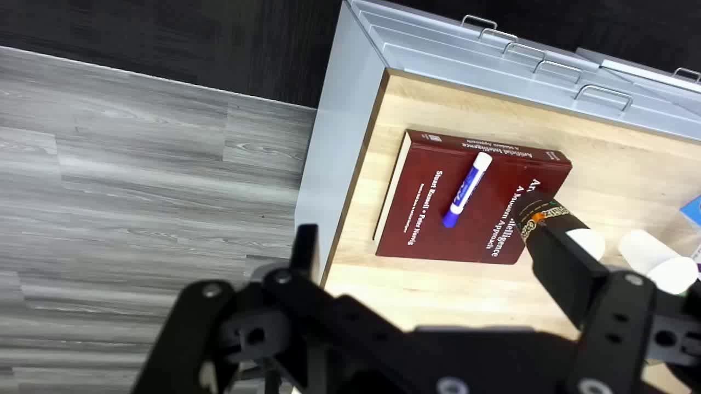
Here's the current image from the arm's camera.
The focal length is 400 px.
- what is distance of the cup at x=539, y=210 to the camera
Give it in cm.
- Looks like 53.6 cm.
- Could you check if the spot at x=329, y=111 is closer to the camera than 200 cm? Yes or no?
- Yes
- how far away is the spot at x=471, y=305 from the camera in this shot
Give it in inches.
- The spot at x=471, y=305 sits about 30.4 in away.
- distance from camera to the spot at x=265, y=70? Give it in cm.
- The spot at x=265, y=70 sits about 131.4 cm away.
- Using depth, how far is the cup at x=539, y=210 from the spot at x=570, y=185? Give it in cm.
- Just about 14.0 cm.
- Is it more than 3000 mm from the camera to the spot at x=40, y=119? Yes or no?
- No
